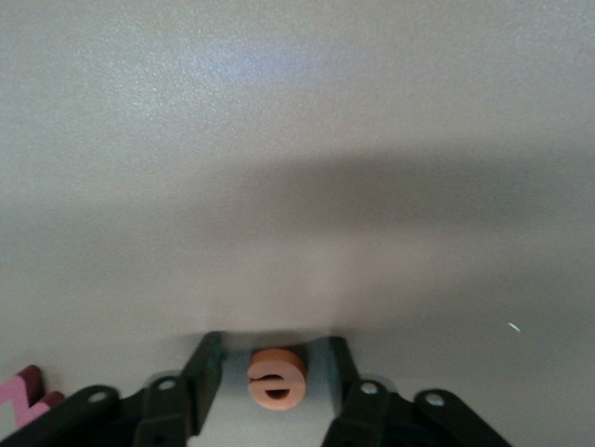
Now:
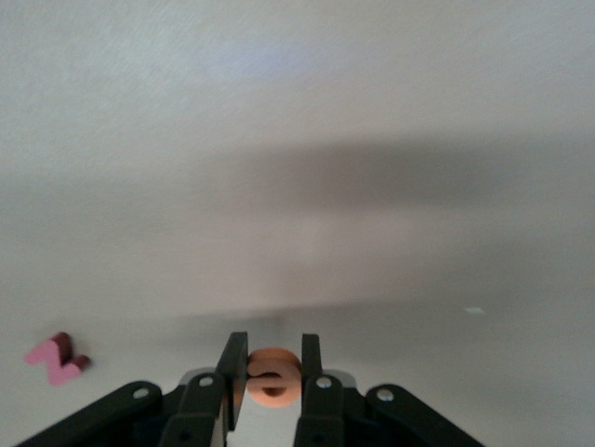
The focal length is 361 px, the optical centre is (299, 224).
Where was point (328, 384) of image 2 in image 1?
on the gripper
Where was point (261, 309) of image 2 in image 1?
[258, 333]
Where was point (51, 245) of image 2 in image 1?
[16, 265]
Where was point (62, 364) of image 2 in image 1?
[31, 403]
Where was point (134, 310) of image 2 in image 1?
[112, 338]
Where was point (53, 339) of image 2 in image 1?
[20, 374]
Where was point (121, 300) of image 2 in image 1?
[97, 326]
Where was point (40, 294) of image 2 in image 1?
[6, 322]
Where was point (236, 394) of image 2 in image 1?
on the gripper
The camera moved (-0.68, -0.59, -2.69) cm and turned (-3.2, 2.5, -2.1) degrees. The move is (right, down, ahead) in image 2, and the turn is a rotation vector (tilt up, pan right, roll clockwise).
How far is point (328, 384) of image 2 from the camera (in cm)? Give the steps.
In image 1: it moves with the camera, so can't triangulate
Depth by eye ≈ 11.6 cm
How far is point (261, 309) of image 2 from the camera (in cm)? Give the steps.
In image 1: (258, 333)
Lens distortion: small
Corrected for the turn = (258, 333) rotated by (3.2, -2.5, 2.1) degrees = (239, 310)
Shift in x = 239 - 261 = -22 px
Pixels from centre = 239 - 299 = -60 px
Depth = (focal length · move right - pixels from centre · move ahead) / shift = (361 · (-0.68) - (-60) · (-2.69)) / (-22) = (-245.48 - 161.4) / (-22) = -406.88 / (-22) = 18.5 cm
